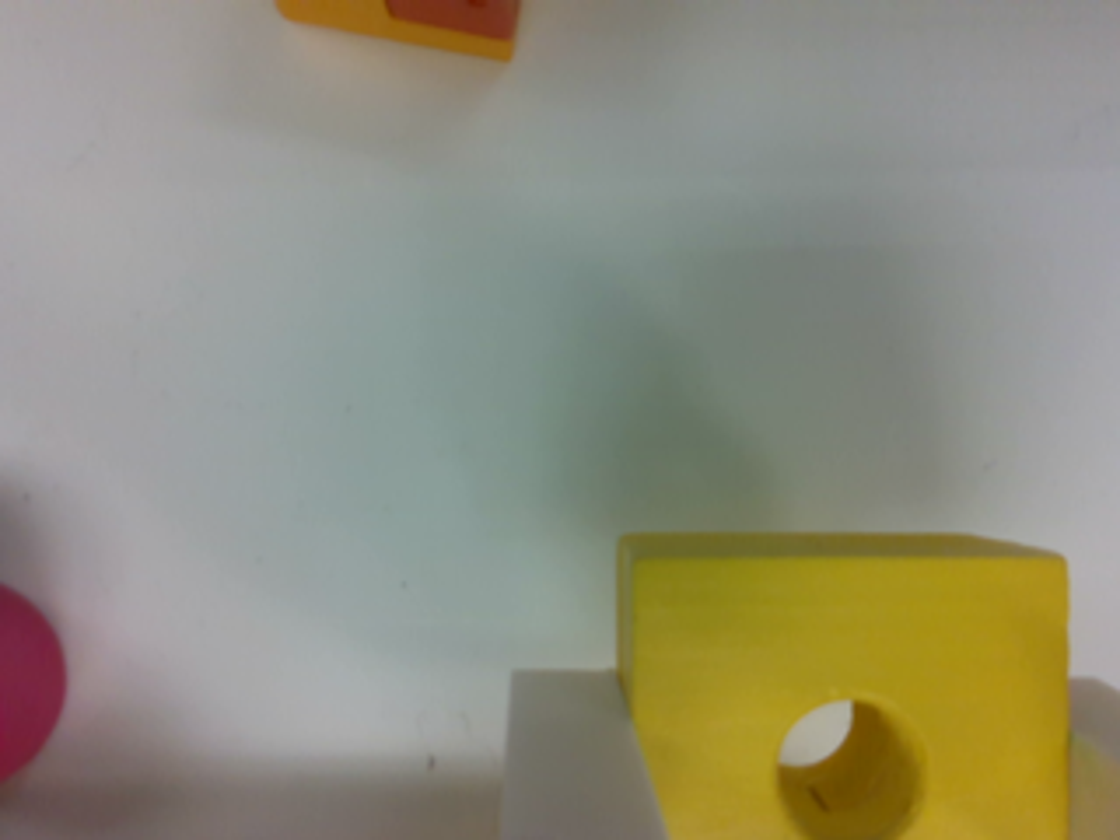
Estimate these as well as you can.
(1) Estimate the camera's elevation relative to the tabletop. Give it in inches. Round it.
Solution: 7
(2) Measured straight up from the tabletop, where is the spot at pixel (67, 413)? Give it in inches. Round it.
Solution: 0
